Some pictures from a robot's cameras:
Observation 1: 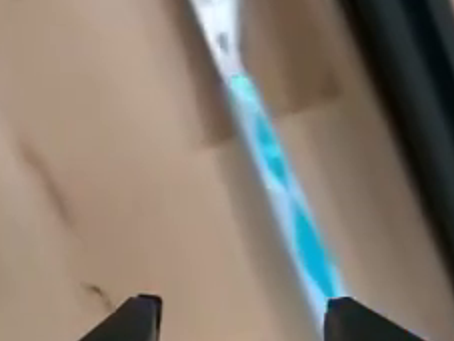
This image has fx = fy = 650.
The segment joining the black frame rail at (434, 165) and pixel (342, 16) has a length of 48mm.
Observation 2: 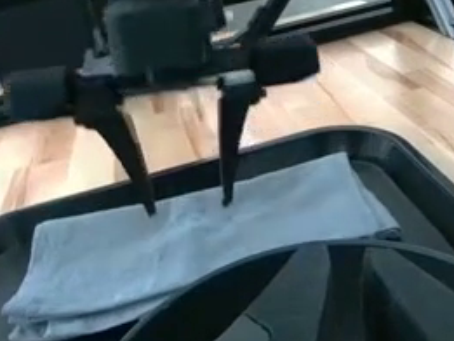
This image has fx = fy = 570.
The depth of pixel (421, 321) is 70mm.
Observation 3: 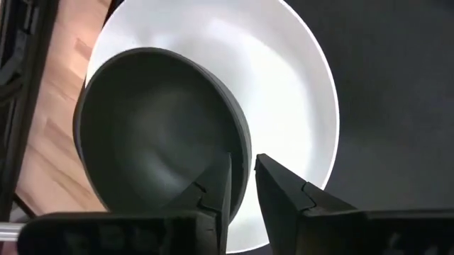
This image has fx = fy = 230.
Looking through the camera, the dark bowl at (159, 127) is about 212mm away.
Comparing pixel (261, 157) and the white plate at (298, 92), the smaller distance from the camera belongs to pixel (261, 157).
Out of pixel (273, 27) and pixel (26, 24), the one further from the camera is pixel (26, 24).
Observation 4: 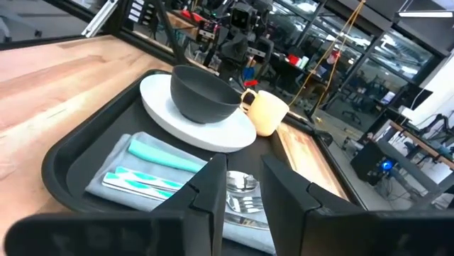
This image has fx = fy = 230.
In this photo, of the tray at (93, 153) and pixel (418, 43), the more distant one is pixel (418, 43).
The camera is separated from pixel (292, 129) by 765mm.
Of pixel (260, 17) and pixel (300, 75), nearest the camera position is pixel (260, 17).
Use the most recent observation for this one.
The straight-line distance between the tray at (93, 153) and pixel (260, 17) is 471mm.
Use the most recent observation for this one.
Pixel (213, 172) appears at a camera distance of 84mm.
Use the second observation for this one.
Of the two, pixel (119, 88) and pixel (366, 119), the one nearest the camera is pixel (119, 88).
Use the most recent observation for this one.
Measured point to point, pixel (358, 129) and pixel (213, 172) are 4718mm apart.
